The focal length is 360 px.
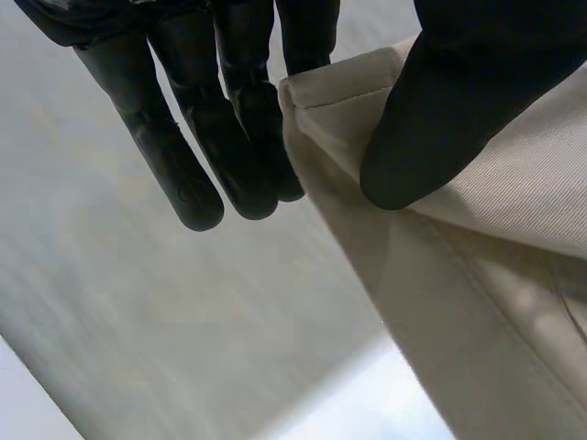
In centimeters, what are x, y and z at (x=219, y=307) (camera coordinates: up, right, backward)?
(-13.4, -11.8, -57.0)

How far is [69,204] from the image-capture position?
21.18 inches

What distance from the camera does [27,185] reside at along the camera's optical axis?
530 millimetres

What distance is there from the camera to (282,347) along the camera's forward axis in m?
0.585

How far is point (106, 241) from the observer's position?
545 mm

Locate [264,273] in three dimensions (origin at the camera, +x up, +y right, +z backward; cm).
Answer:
(-8.2, -4.8, -58.1)

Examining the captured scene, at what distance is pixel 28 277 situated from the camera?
0.528 m

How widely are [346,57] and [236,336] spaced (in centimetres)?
49.7

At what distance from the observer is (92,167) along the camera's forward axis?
0.543 m

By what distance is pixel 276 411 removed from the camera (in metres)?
0.583

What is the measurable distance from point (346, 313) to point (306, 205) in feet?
0.627

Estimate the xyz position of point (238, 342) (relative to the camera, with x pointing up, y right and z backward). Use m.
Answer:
(-0.191, -0.089, -0.574)

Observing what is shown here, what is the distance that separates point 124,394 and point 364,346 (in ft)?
1.271

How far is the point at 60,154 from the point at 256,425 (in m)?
0.521

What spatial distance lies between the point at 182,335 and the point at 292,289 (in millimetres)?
187

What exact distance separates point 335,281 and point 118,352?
1.164ft

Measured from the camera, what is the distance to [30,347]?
0.528 metres

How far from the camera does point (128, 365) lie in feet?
1.799
